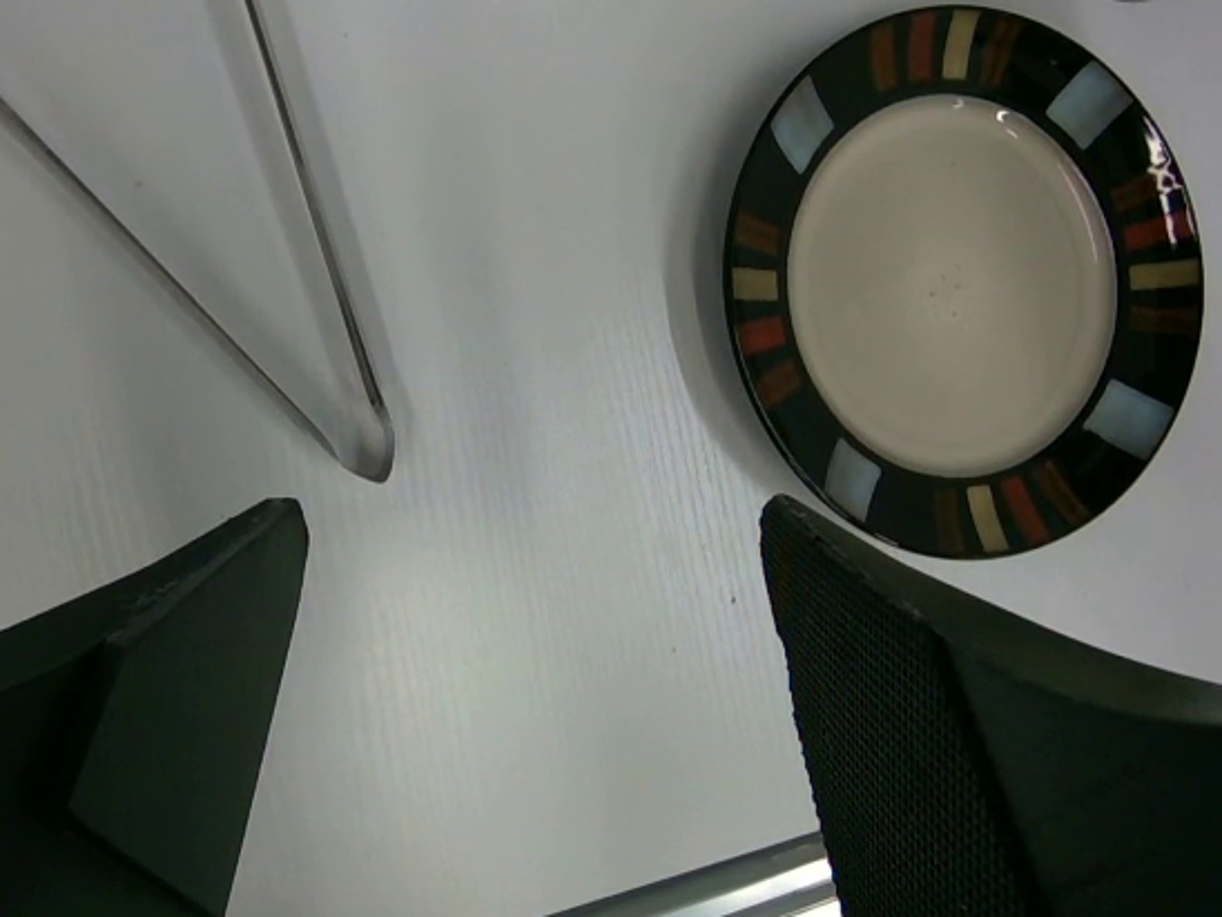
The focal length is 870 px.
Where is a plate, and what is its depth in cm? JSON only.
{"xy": [962, 284], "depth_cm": 36.5}
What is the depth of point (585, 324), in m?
0.339
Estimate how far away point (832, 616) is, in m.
0.114
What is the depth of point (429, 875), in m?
0.327
